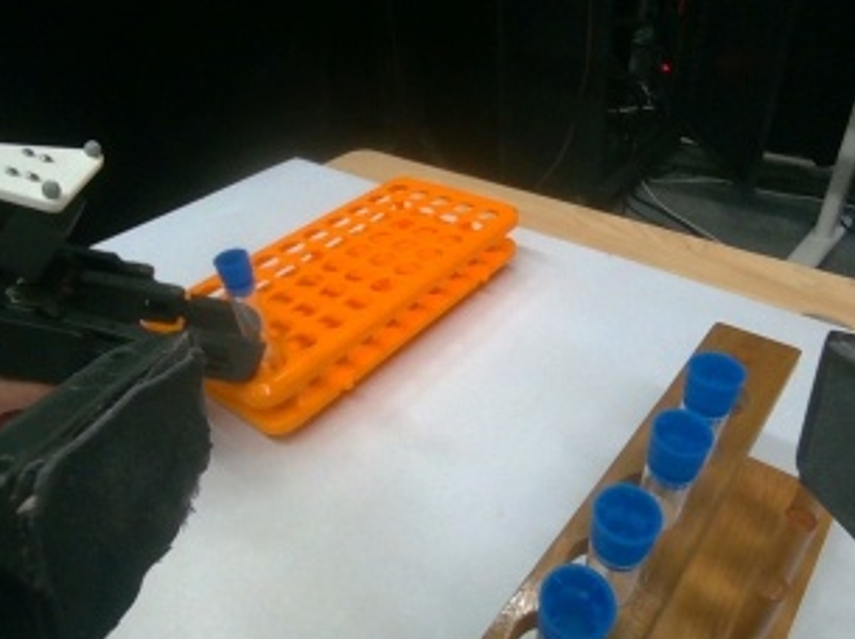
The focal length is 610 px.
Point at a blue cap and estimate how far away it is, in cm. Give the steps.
Location: (578, 606)
Edges: (539, 609), (615, 609)
Size in pixels = 615 - 539 = 76 px
True size ~ 1.6 cm
Depth = focal length * true size / size in pixels = 610 * 1.6 / 76 = 12.8 cm
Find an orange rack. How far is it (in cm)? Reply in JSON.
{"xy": [360, 278], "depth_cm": 40.0}
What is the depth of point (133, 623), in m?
0.264
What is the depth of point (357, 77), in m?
1.681
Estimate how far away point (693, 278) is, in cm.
47.5
